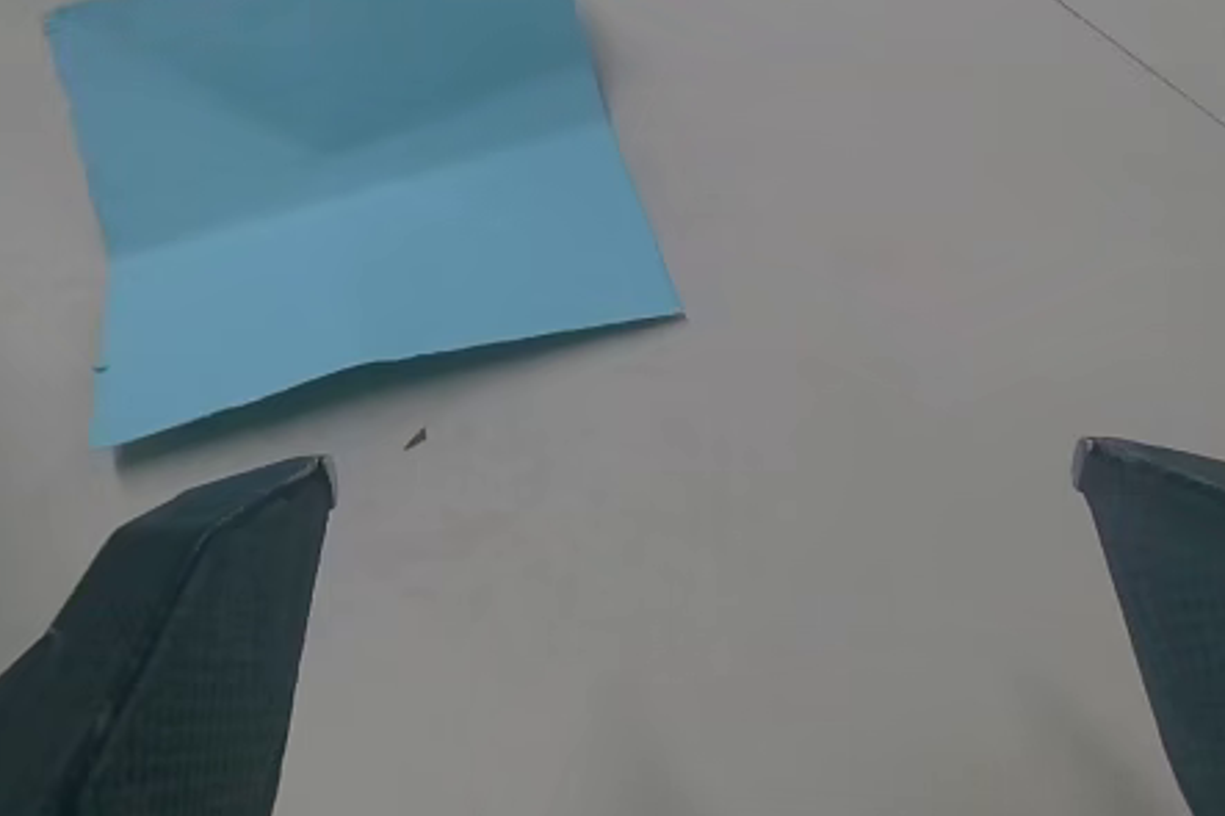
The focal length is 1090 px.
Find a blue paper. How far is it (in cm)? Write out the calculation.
Location: (347, 136)
Edges: (98, 212), (599, 95)
Size in the image = sqrt((599 - 98)^2 + (212 - 95)^2) = 514 px
True size: about 12.3 cm
Distance = focal length * true size / size in the image = 1090 * 12.3 / 514 = 26.1 cm
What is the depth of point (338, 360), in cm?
23.1
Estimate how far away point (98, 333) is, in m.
0.242
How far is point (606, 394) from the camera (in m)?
0.227
